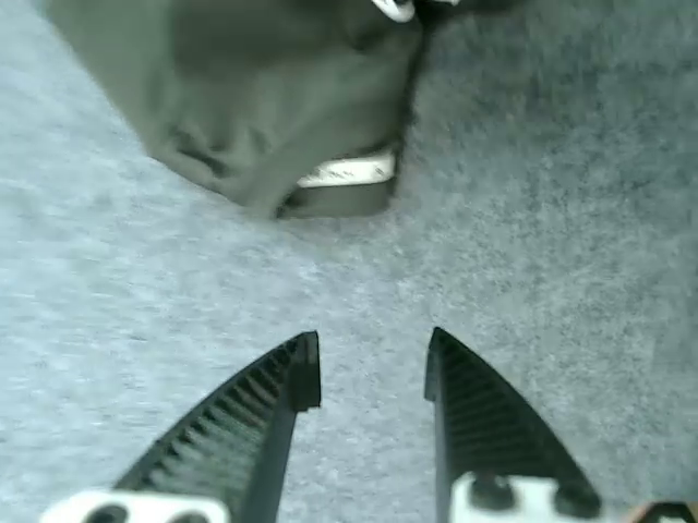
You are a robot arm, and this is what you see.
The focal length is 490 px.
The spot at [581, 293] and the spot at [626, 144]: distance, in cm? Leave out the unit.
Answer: 6.8
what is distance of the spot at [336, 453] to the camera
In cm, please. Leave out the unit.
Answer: 27.1
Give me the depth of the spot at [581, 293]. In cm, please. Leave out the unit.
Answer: 22.7
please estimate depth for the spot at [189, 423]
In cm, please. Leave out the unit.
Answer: 9.5
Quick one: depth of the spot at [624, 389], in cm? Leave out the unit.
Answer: 23.0
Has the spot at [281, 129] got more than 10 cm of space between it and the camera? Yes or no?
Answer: Yes
